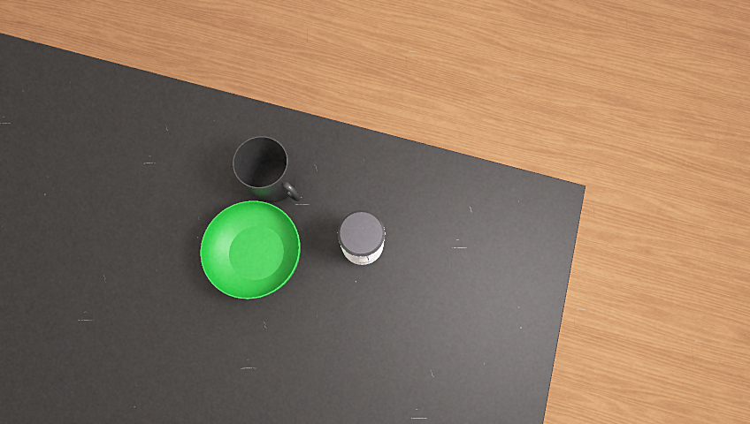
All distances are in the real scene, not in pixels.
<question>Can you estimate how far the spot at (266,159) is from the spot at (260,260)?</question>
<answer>7.2 in</answer>
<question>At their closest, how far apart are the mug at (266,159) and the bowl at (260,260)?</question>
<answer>0.3 in</answer>
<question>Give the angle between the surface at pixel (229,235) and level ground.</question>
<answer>29°</answer>
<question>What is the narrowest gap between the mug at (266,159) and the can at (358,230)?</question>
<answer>3.5 in</answer>
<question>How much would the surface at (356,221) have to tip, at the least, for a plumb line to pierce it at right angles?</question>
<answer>0°</answer>
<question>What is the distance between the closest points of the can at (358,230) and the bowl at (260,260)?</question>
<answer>2.7 in</answer>
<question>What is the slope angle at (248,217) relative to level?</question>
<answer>35°</answer>
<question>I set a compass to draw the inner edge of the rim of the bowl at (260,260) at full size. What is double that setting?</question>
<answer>6.4 in</answer>
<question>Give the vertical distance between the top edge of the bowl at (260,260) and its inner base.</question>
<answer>1.7 in</answer>
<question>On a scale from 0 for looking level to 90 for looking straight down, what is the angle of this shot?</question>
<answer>77°</answer>
